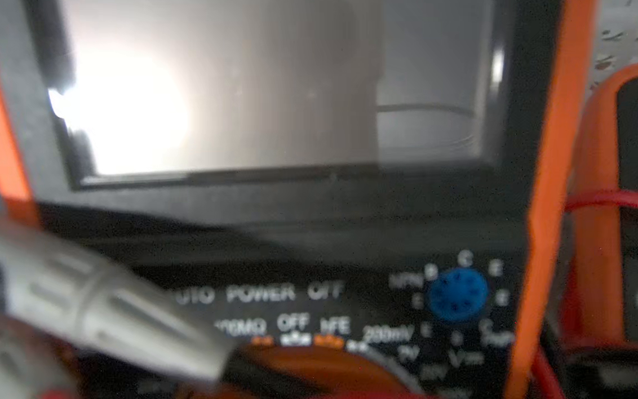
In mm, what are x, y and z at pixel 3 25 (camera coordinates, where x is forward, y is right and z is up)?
(54, -47, 24)

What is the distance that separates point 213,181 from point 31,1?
0.04 m

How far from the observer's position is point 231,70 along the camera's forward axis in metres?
0.06

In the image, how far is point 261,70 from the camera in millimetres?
56

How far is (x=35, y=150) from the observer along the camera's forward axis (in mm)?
60

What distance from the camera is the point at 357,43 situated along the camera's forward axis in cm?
5.6

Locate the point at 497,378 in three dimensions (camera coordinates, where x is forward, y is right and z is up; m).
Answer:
(0.073, 0.033, -0.031)

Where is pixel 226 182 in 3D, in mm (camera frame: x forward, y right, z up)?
(62, -15, 3)

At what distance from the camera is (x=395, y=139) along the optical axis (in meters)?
0.06

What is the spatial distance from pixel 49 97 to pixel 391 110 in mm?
53

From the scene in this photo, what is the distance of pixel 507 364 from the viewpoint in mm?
73

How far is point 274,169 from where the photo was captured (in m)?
0.06

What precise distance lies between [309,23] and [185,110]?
23 millimetres

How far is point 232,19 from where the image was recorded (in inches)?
2.13

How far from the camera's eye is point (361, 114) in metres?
0.06
